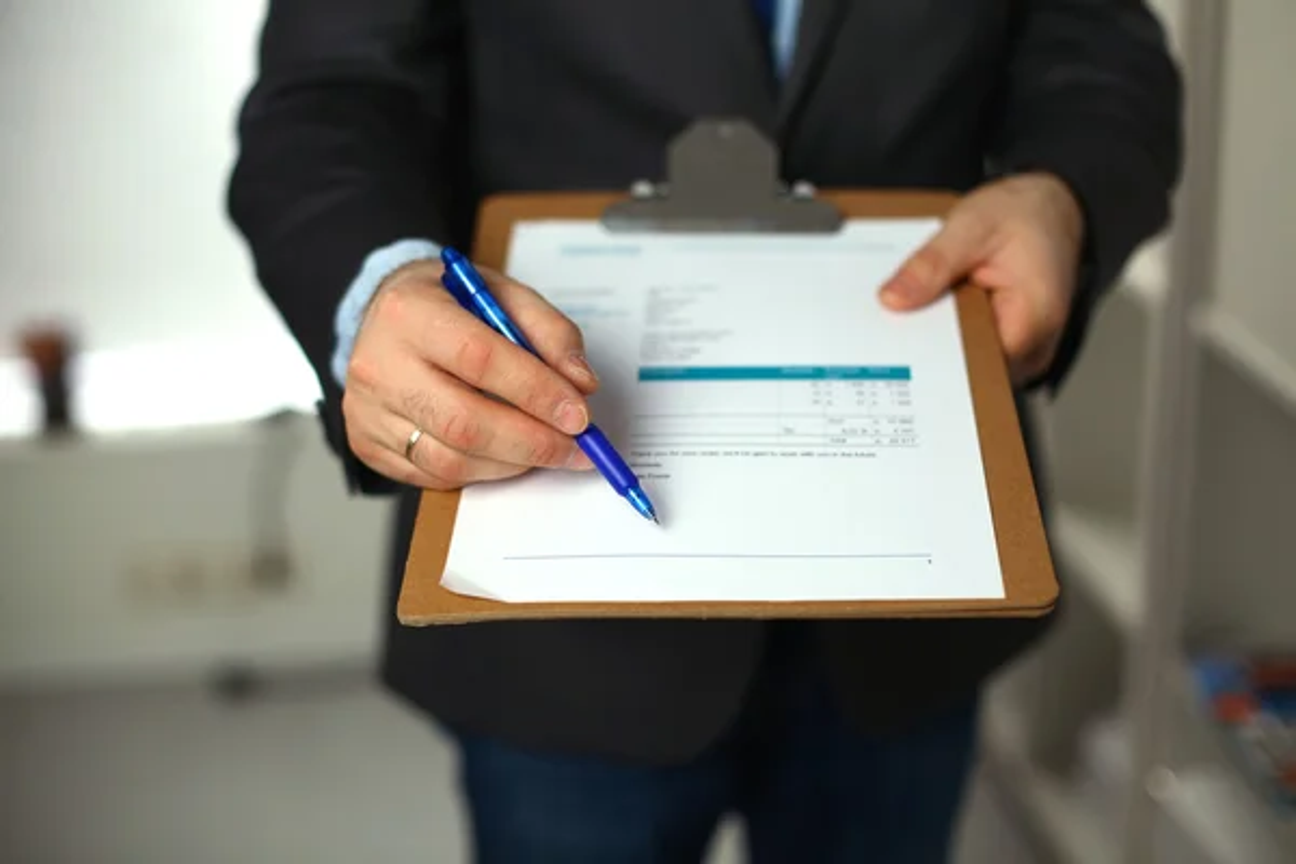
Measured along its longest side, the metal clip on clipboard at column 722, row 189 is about 0.105 meters.
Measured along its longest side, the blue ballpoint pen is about 0.135 meters.
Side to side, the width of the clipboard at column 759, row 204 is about 0.257 meters.
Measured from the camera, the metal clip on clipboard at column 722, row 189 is 0.979 meters away.
